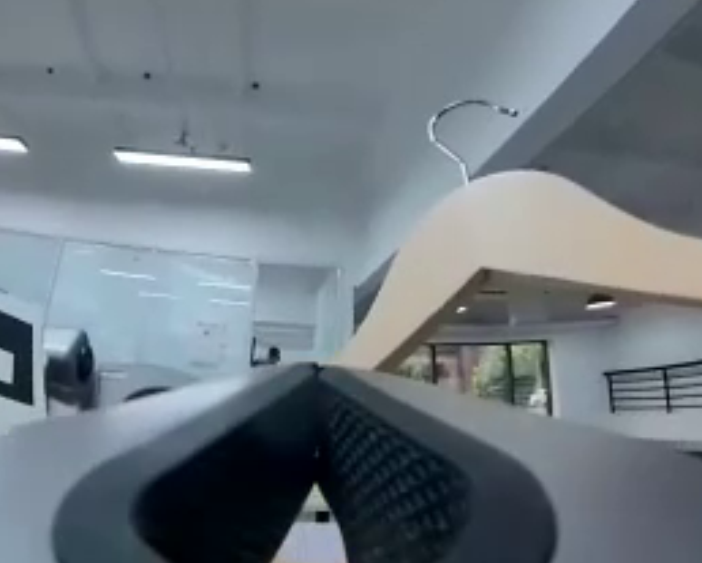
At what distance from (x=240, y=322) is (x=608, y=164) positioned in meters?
4.05

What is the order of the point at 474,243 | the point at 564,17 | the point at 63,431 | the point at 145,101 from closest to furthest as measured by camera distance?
the point at 63,431
the point at 474,243
the point at 564,17
the point at 145,101

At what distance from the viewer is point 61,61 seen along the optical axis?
280.6 cm

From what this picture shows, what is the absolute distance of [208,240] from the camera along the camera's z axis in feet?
13.40

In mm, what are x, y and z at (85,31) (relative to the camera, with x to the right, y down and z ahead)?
(-2190, -1931, 2508)

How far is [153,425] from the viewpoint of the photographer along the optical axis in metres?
0.08

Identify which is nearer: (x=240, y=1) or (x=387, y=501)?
(x=387, y=501)

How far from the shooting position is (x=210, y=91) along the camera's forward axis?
10.783 ft

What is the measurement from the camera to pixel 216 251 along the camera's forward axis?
4.08 metres

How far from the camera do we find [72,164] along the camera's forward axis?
12.820 feet

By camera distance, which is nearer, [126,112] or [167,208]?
[126,112]

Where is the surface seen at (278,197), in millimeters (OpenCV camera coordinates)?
(-781, -895, 4319)

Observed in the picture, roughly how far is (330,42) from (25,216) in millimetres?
3768

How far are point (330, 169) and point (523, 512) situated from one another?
180.60 inches

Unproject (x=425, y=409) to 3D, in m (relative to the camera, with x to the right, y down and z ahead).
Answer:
(0.016, 0.028, 0.092)

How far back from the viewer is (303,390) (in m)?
0.11

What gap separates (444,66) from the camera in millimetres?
2209

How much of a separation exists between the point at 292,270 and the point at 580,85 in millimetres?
3543

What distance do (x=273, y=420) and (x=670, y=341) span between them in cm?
726.6

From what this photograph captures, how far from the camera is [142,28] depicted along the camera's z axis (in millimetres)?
2546

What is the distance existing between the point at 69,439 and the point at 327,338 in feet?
14.56

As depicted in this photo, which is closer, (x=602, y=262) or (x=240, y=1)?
(x=602, y=262)

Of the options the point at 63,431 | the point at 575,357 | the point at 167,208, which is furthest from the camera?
the point at 575,357
